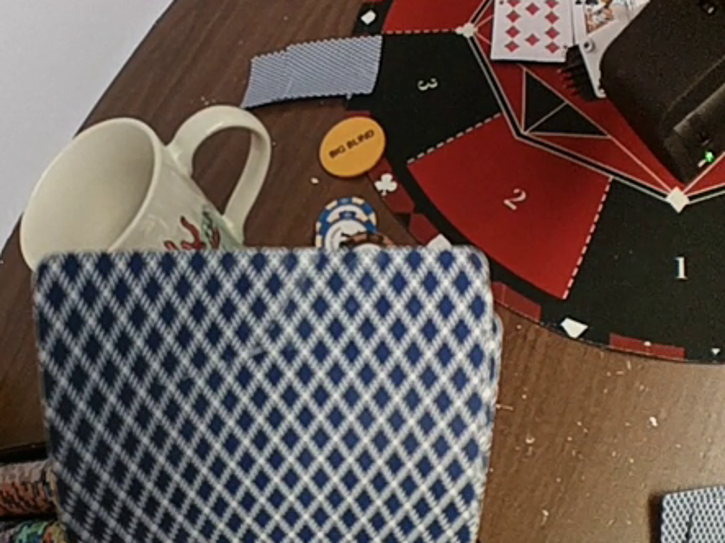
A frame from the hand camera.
If the white mug seen at column 118, row 190 started tipping sideways toward the blue-diamond-backed playing card seen at column 270, row 414, which side of the white mug seen at column 118, row 190, left or right as the camera sees it, would need a brace? right
Suppose the blue-diamond-backed playing card seen at column 270, row 414 is centered in the frame; which way should the camera turn to center the white mug seen at column 118, row 190 instead, left or right? left
Rotate this image 180 degrees: would the white mug seen at column 118, row 190 then appear higher than the blue-diamond-backed playing card seen at column 270, row 414? no
